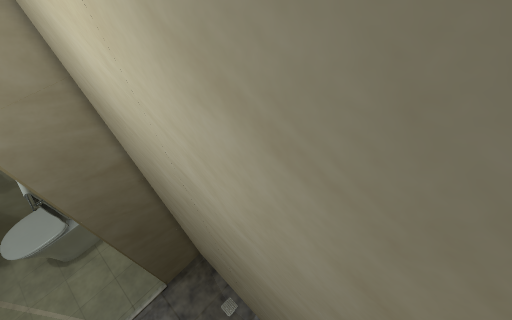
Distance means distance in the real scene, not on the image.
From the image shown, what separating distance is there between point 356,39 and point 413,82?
0.079 feet

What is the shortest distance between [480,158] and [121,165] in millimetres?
1308

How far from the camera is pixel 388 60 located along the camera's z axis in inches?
3.42

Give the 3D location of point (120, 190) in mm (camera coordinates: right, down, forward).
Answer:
(-664, 149, 1262)

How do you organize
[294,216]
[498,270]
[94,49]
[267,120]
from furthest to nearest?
[94,49] > [294,216] > [267,120] > [498,270]

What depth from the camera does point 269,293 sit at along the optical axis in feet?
2.156

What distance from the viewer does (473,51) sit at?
6.9 cm

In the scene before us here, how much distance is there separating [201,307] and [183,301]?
154 mm

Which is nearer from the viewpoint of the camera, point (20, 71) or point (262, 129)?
point (262, 129)

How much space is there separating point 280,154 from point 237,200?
168mm

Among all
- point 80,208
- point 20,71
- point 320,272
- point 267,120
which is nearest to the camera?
point 267,120

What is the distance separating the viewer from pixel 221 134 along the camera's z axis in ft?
0.764

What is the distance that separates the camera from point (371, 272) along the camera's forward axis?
0.189 meters

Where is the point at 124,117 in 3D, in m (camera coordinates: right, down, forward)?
(-0.298, -0.096, 0.583)

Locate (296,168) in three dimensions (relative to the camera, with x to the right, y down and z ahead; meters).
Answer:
(0.027, 0.006, 0.175)

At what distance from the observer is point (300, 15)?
0.329 ft

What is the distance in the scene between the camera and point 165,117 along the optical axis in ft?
1.094

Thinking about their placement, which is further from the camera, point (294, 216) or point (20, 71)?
point (20, 71)

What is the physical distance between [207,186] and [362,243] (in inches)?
10.91

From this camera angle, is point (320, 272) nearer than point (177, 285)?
Yes

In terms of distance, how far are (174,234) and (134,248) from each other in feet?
0.954

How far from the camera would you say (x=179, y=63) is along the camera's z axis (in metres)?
0.205

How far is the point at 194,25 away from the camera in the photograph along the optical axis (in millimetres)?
157
